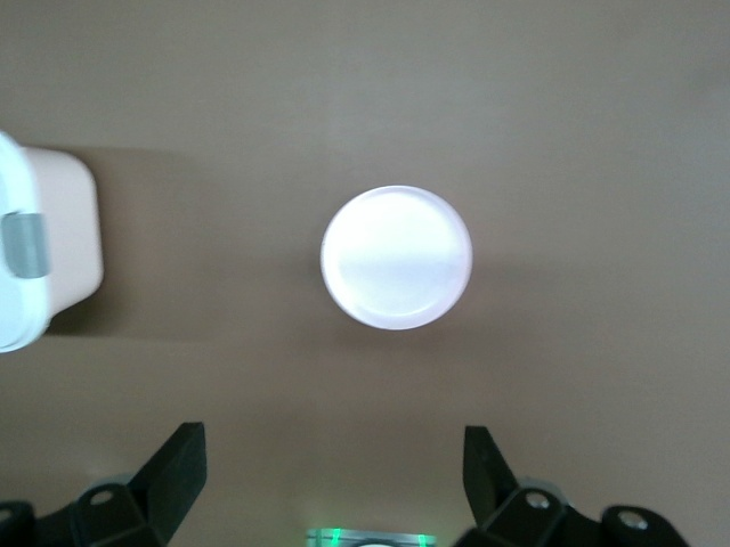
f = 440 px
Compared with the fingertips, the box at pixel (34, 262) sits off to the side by 322 millimeters left.
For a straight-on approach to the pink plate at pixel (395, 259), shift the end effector 50 millimeters right and 33 millimeters up.
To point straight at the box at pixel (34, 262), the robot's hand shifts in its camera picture up.
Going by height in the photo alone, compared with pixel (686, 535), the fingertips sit higher.
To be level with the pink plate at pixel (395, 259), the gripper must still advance 416 millimeters.
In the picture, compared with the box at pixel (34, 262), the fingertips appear lower.
